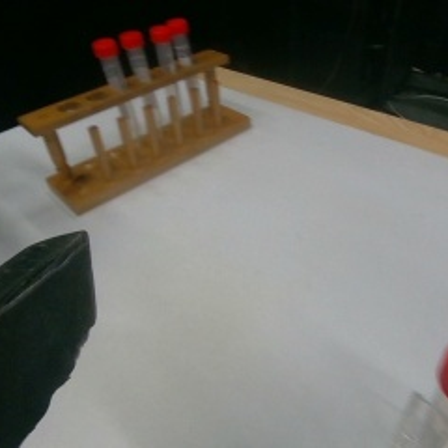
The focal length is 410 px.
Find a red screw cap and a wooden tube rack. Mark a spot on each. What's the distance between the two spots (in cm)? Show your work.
Red screw cap: pixel (129, 38), depth ≈ 40.2 cm
Wooden tube rack: pixel (88, 182), depth ≈ 41.7 cm
Difference across the image ≈ 14.9 cm
Depth difference = 41.7 − 40.2 = 1.5 cm
Distance = √(difference across the image² + depth difference²) = √(14.9² + 1.5²) = 15.0 cm
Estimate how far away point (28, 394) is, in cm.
6.6
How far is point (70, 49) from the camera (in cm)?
103.3
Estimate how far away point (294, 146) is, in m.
0.479
